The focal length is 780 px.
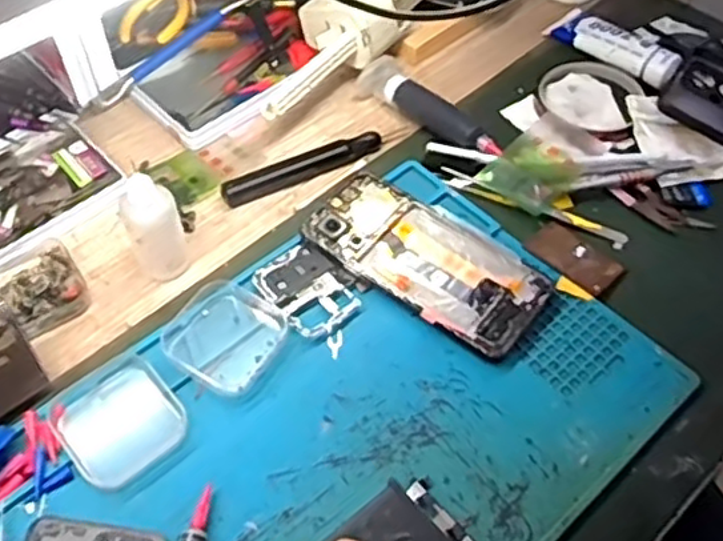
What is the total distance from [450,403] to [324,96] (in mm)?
286

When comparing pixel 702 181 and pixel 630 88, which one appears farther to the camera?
pixel 630 88

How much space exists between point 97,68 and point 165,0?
0.09 meters

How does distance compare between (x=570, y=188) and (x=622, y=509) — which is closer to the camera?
(x=622, y=509)

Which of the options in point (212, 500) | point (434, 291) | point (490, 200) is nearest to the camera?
point (212, 500)

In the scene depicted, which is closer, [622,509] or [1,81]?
[622,509]

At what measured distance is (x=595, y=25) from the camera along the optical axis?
65.4 centimetres

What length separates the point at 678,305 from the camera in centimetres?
50.4

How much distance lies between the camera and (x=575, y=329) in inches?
19.32

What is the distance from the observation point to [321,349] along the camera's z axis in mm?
481

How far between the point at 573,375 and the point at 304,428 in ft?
0.54

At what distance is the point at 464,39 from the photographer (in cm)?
67.2

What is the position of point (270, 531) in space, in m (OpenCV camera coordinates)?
(-0.048, 0.138, 0.416)

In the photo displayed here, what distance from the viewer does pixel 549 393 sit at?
46.5 centimetres

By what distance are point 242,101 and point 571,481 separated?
0.37m

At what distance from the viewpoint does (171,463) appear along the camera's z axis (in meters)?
0.43

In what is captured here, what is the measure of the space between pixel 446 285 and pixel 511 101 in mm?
197

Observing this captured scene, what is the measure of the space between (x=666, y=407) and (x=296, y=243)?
251mm

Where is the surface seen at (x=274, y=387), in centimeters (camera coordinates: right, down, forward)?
(-5.1, 6.9, 46.5)

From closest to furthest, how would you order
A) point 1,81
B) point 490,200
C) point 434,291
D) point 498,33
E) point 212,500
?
point 212,500 → point 434,291 → point 490,200 → point 1,81 → point 498,33

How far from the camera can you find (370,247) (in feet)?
1.70

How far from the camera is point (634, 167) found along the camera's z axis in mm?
563

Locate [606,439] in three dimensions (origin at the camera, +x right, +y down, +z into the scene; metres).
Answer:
(0.139, 0.096, 0.447)
